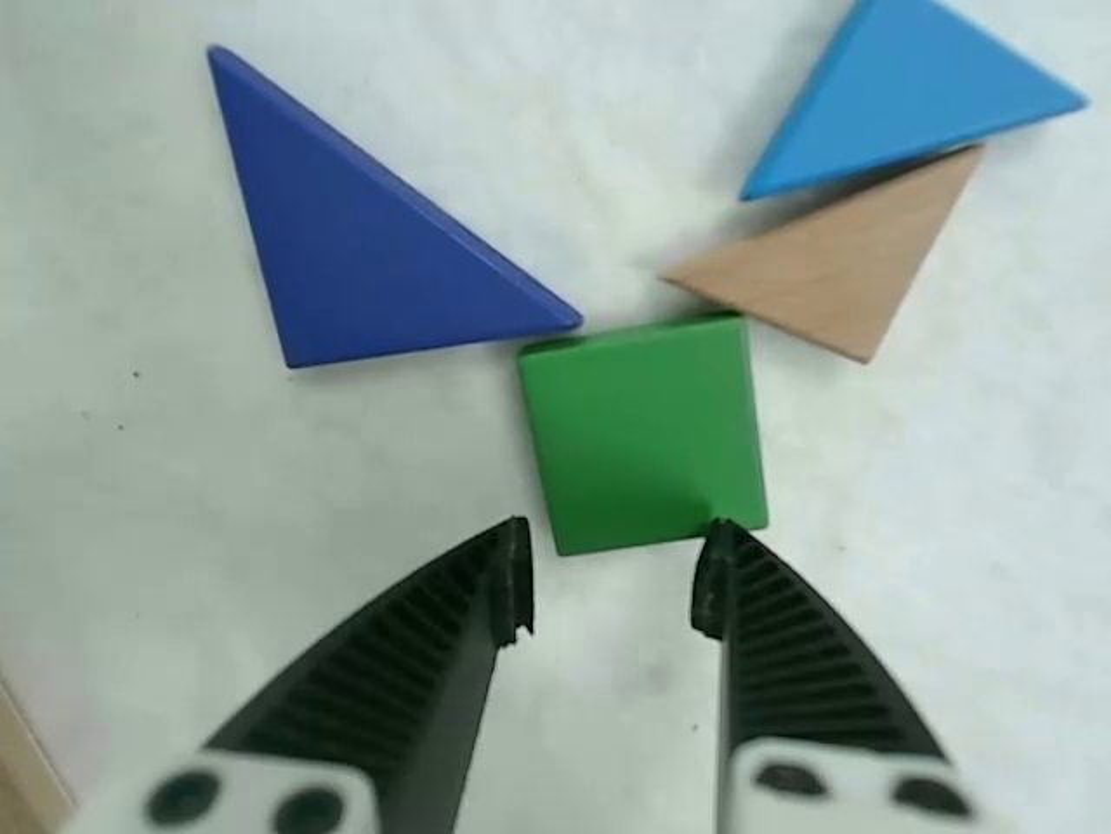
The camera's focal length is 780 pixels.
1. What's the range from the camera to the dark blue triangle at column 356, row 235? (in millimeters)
116 mm
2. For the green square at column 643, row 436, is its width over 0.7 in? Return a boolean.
true
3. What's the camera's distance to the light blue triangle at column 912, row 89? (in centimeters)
10.3 cm
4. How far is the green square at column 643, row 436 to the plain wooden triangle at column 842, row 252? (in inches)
1.6 in
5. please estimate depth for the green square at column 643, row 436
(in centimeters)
12.2 cm
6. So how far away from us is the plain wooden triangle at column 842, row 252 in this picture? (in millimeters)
112 mm
